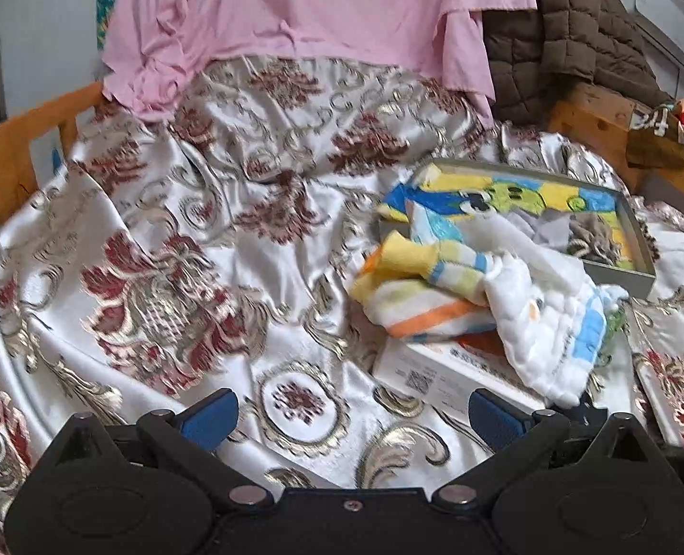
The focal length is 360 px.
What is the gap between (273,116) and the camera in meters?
0.62

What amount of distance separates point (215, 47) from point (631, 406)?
1.17 meters

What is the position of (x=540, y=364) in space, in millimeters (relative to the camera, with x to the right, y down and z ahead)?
(136, 58, 213)

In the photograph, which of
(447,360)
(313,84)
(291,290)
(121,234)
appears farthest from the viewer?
(313,84)

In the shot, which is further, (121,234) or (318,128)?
(318,128)

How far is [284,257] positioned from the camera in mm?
358

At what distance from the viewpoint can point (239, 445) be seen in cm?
17.5

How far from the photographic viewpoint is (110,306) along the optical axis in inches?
9.16

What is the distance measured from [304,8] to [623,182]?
0.94 meters

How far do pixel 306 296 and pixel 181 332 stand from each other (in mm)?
125

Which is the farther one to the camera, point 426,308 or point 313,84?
point 313,84

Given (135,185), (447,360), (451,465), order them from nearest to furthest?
(451,465), (447,360), (135,185)

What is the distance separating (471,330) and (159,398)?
209 millimetres

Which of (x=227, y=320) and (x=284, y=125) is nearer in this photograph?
(x=227, y=320)

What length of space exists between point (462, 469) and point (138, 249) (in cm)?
30.1

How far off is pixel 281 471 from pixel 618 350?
1.142 feet

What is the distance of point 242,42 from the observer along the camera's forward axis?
0.78m

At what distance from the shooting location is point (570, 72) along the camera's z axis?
58.7 cm

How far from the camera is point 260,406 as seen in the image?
8.62 inches

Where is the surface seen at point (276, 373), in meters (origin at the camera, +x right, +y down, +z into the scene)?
(-0.049, 0.070, 0.254)

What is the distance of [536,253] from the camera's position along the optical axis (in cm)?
24.0

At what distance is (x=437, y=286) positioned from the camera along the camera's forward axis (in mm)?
239

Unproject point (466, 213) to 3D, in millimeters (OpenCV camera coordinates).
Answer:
(182, -97, 499)
